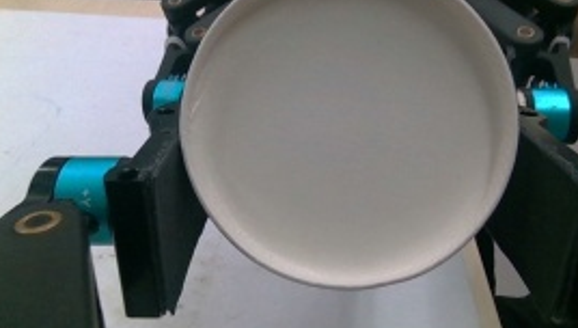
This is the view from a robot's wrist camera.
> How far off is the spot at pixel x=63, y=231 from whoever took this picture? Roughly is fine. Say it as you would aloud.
Seven centimetres
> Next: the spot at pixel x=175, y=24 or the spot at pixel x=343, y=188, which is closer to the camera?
The spot at pixel x=343, y=188
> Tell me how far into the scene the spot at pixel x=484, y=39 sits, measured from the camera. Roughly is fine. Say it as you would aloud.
Eight centimetres
